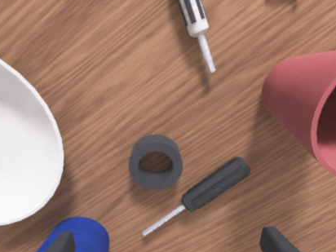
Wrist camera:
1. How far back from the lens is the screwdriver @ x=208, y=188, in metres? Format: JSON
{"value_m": 0.217}
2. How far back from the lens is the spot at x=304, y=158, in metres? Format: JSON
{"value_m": 0.233}
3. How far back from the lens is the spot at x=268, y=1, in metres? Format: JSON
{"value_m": 0.184}
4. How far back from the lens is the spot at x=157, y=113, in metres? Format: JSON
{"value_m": 0.209}
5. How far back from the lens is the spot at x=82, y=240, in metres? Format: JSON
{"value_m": 0.212}
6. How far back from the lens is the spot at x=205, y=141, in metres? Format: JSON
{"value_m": 0.221}
